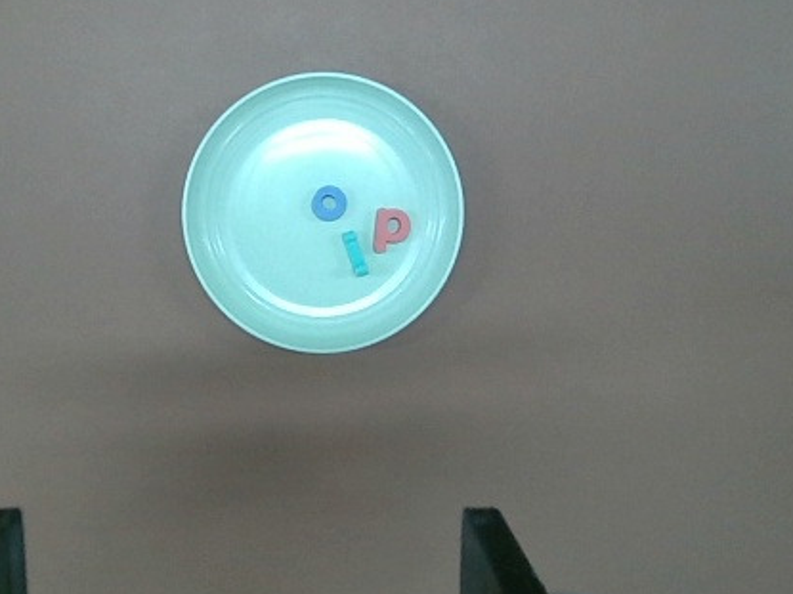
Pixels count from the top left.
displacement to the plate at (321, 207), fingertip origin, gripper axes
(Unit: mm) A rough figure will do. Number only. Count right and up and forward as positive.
(31, 55, 380)
